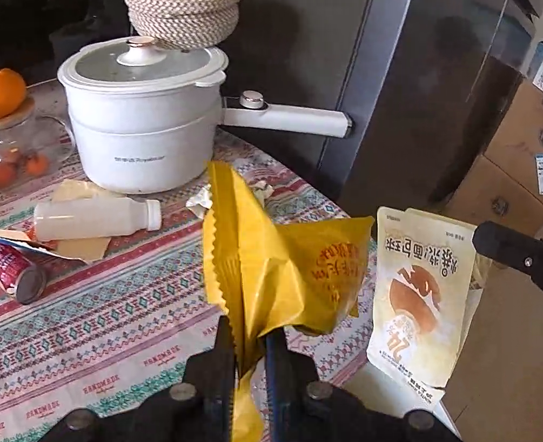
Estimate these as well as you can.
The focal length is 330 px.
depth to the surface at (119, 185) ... 0.413m
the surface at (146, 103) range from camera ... 0.339m
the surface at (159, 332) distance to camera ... 0.311m
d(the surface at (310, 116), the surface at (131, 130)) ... 0.265m
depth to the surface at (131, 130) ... 0.358m
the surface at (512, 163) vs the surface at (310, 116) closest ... the surface at (310, 116)
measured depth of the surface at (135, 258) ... 0.370m
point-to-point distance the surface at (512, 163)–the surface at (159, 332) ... 1.067m
